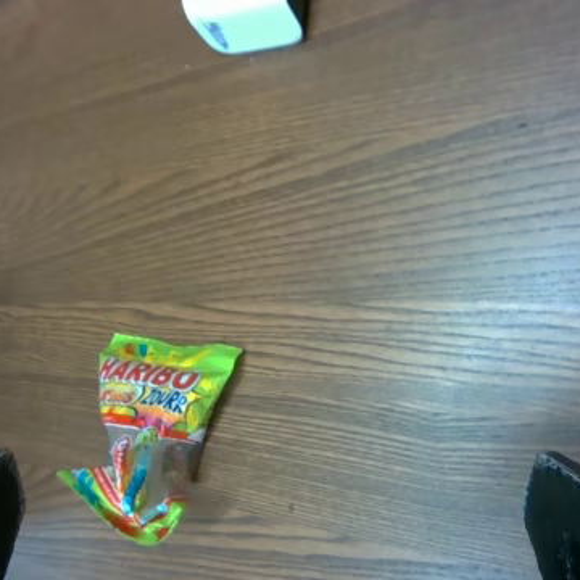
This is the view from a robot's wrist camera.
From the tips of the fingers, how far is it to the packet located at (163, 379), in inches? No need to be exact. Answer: around 13 in
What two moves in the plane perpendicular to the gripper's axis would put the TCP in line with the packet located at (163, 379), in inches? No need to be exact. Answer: left by 3 in, down by 6 in
